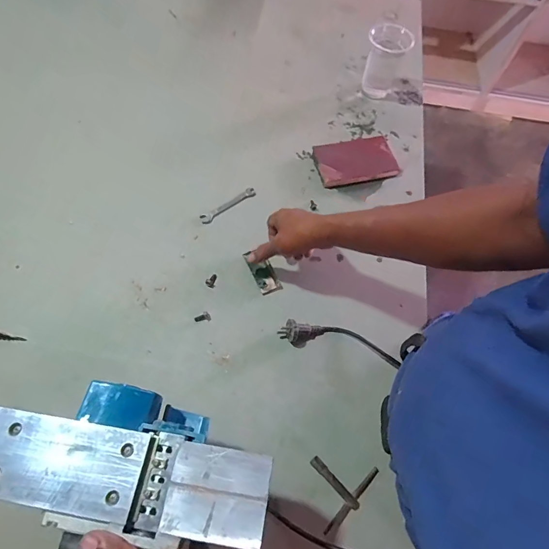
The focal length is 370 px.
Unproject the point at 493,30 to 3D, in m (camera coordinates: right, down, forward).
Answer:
(1.123, -1.249, 1.972)

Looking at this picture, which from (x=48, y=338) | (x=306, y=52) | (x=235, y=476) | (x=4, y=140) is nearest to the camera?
(x=235, y=476)

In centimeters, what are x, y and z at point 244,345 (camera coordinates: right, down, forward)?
(-4.6, 10.9, 57.2)

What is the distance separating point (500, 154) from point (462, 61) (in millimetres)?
609

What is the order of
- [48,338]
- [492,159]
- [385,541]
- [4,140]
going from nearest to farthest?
1. [385,541]
2. [48,338]
3. [4,140]
4. [492,159]

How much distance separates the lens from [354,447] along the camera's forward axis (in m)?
0.52

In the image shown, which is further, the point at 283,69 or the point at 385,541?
the point at 283,69

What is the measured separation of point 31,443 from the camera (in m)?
0.35

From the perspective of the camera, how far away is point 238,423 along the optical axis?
0.52m

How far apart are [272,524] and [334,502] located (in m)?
0.09

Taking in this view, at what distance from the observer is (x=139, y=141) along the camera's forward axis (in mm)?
758

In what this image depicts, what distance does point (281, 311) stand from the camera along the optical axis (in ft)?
1.96

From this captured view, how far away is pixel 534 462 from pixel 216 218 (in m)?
0.56

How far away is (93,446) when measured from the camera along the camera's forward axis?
350mm

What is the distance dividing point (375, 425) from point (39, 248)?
0.61 m

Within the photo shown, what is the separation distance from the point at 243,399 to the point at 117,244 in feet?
1.12

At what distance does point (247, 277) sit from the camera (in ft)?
2.03

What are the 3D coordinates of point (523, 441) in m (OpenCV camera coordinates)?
(0.155, 0.104, 0.233)

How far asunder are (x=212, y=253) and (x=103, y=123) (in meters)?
0.37

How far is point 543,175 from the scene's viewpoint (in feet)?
1.06

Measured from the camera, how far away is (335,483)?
1.617ft

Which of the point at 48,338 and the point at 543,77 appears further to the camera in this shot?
the point at 543,77

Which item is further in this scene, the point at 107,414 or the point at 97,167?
the point at 97,167
